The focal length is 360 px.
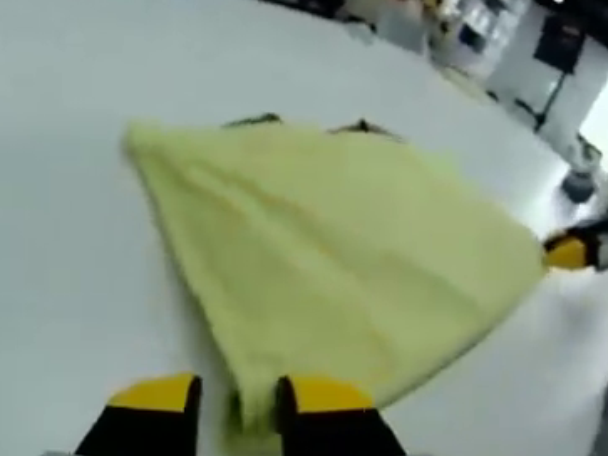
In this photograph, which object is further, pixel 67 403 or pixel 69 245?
pixel 69 245

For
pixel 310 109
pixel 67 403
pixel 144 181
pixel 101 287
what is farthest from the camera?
pixel 310 109

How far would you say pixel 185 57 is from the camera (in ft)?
1.410

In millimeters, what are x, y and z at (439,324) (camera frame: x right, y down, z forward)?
(86, 59, 206)

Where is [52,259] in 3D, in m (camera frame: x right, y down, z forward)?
(-0.127, 0.017, 0.148)

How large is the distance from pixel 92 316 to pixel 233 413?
0.077 m

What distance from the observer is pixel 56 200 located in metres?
0.175

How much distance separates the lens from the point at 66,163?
201 mm

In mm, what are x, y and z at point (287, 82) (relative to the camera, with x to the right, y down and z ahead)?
(-18, -203, 473)

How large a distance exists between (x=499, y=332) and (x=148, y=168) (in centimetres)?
28.3

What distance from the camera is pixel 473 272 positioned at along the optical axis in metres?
0.257

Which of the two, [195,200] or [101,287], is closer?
[101,287]

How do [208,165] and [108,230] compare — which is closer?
[108,230]

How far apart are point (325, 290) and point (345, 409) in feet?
0.323

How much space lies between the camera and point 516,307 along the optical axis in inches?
10.45

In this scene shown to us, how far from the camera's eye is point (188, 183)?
206 mm

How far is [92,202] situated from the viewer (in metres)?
0.188

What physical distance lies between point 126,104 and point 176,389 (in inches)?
11.11

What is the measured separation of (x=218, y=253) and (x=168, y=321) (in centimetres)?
4.4

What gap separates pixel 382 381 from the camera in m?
0.164

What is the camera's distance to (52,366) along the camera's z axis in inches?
4.43

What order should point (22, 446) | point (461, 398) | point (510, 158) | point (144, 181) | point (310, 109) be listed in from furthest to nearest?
1. point (510, 158)
2. point (310, 109)
3. point (144, 181)
4. point (461, 398)
5. point (22, 446)

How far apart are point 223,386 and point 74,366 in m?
0.065
